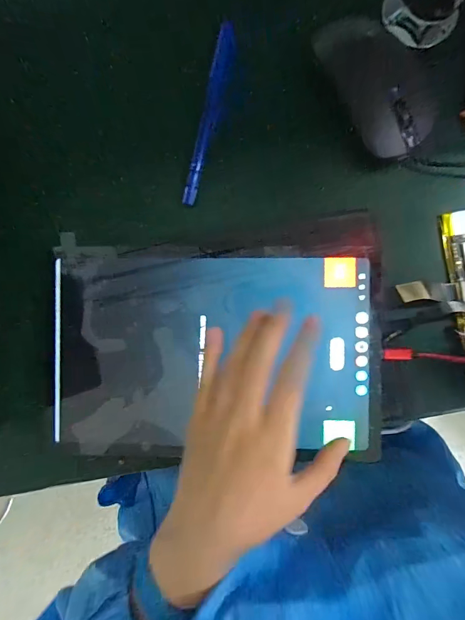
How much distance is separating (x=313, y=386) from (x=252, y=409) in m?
0.064

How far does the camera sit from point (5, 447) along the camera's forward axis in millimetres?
318

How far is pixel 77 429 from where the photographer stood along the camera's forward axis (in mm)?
256

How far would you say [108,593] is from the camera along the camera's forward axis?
0.749 feet

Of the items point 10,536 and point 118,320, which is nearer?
point 118,320

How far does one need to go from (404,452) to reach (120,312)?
28.7 centimetres

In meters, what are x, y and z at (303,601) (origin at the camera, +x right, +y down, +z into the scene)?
(0.039, 0.160, 0.194)

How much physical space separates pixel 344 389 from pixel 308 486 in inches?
2.72

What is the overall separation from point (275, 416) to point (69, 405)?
154mm

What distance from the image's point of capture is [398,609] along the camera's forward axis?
0.192 metres

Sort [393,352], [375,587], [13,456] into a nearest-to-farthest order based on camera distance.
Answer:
[375,587], [393,352], [13,456]

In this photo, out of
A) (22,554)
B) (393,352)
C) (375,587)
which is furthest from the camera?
(22,554)

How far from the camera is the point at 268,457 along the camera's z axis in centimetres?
19.6

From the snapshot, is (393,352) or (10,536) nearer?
(393,352)

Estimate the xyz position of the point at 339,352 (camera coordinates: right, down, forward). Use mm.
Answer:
(75, 30, 248)

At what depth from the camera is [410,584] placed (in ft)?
0.662

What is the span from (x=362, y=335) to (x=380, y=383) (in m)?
0.037

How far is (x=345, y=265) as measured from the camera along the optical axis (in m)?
0.249

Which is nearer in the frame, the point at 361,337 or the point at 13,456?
the point at 361,337

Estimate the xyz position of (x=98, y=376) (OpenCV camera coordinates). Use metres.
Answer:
(-0.098, 0.048, 0.257)

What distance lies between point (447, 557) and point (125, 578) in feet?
0.661

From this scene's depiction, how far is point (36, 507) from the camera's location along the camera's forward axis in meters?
1.027

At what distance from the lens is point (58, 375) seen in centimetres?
25.9
